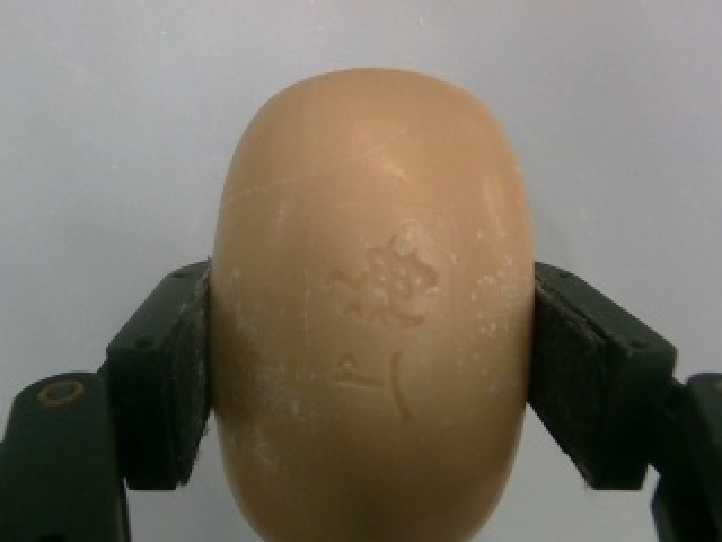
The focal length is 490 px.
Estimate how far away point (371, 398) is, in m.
0.075
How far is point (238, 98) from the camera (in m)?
0.142
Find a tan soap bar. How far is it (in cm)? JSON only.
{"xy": [371, 267], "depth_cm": 7.4}
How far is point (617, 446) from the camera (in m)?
0.070
